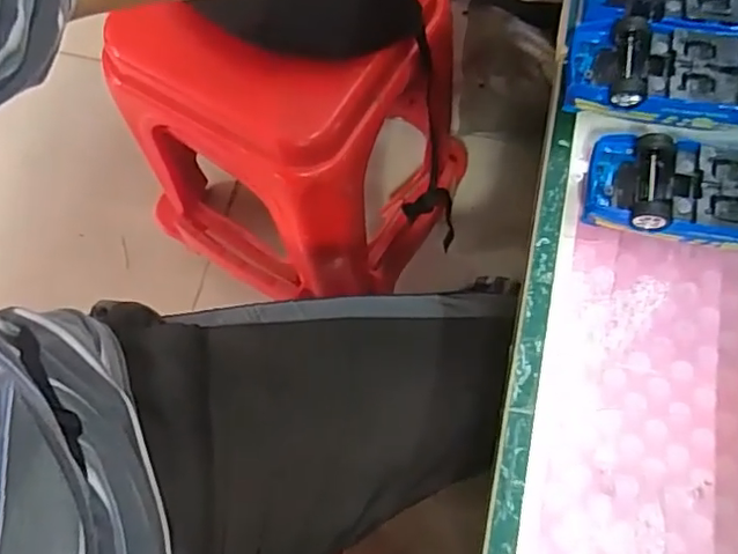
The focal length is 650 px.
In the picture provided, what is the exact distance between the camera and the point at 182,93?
67.7 cm

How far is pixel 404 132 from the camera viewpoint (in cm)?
122.7

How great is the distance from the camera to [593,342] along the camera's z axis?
35.8cm

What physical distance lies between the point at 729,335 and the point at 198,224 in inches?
30.66

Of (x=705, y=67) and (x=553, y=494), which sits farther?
(x=705, y=67)

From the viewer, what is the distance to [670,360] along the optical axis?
35.5cm

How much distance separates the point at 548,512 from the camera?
32.9 centimetres

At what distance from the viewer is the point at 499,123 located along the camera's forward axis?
121.7 centimetres

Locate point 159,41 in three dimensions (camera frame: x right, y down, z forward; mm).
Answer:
(-215, -242, 660)

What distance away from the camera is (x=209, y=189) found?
1192 millimetres

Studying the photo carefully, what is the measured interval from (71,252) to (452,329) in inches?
35.04

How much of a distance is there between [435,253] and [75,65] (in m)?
0.711

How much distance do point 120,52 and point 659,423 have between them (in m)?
0.623

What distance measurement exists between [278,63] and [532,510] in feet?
1.629

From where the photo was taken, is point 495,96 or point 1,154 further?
point 495,96

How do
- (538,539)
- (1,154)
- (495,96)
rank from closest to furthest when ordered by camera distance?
(538,539) → (1,154) → (495,96)

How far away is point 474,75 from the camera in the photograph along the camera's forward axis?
1.214m

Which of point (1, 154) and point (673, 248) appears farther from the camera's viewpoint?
point (1, 154)

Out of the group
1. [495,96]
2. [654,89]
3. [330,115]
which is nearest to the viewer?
[654,89]

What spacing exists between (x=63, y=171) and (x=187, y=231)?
1.089ft

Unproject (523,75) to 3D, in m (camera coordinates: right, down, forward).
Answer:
(0.285, -0.372, 1.184)

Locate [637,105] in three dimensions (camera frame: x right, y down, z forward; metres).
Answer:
(0.155, -0.099, 0.370)

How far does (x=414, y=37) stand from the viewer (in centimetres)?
69.7
